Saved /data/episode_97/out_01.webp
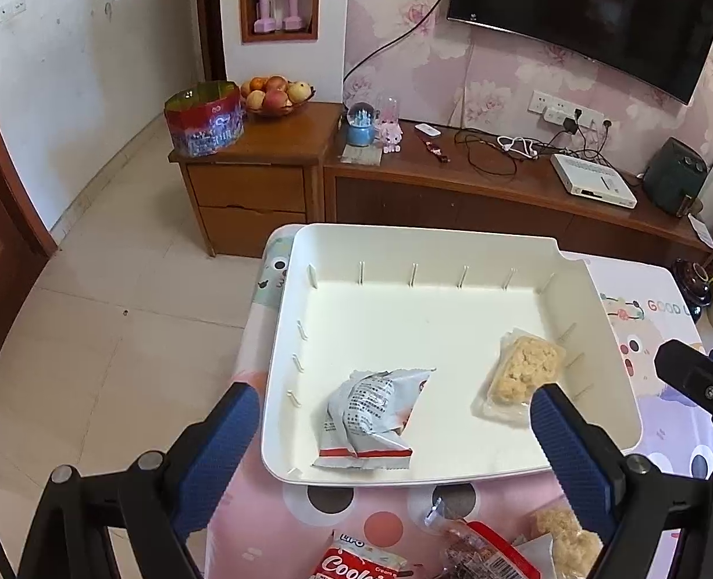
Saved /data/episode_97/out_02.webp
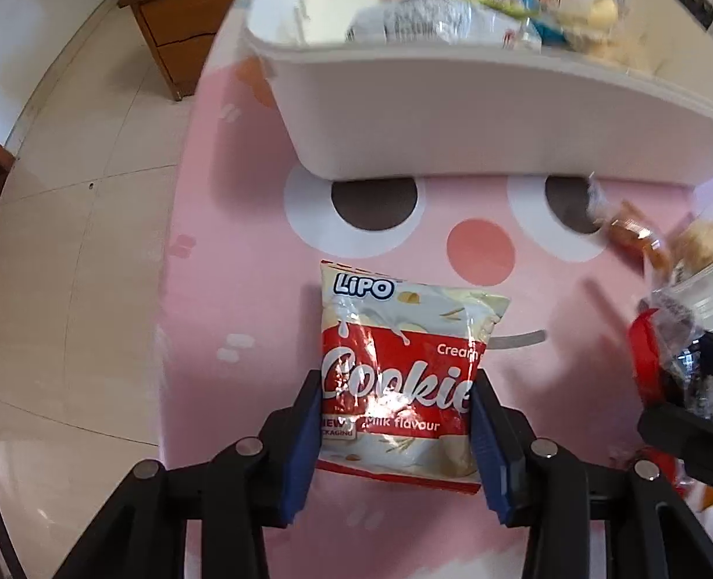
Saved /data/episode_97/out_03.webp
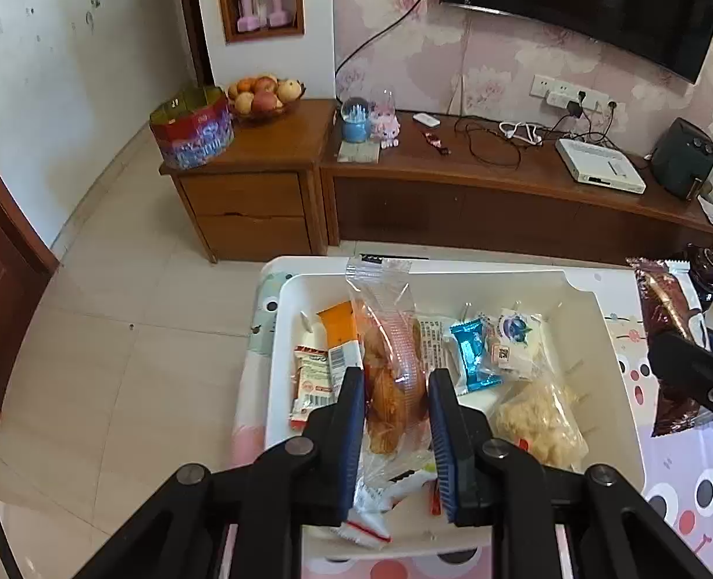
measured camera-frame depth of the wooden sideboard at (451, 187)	42 inches.
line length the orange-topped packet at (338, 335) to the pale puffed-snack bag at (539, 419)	8 inches.
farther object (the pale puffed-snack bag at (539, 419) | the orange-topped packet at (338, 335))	The orange-topped packet.
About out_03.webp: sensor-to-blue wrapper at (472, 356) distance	14 inches.
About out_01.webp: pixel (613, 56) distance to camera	33 inches.
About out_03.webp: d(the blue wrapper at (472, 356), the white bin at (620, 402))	6 inches.
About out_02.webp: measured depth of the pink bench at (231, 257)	6 inches.
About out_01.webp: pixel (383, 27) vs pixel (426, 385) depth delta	27 inches.
